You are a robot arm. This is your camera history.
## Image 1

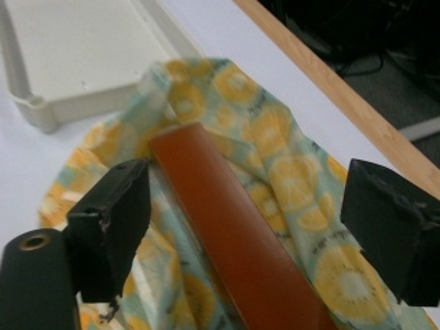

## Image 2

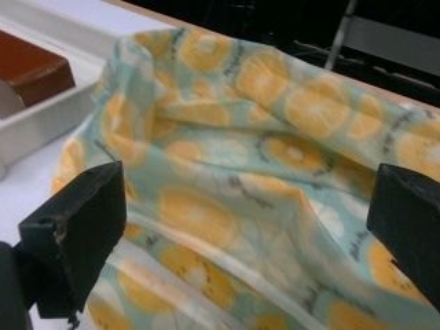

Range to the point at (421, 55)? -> 1459 millimetres from the camera.
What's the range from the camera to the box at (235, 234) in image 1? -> Looks like 205 millimetres.
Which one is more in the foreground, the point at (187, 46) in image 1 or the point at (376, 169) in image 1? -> the point at (376, 169) in image 1
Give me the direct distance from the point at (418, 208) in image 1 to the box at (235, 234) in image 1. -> Just about 147 millimetres.
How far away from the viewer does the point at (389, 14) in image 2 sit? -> It's roughly 1454 millimetres from the lens.
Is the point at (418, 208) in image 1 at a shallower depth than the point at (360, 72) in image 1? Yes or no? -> Yes
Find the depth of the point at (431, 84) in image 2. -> Roughly 1580 millimetres.
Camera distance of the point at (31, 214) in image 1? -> 246 millimetres, roughly.
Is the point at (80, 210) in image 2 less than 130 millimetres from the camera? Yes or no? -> Yes
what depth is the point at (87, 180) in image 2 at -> About 80 millimetres from the camera.
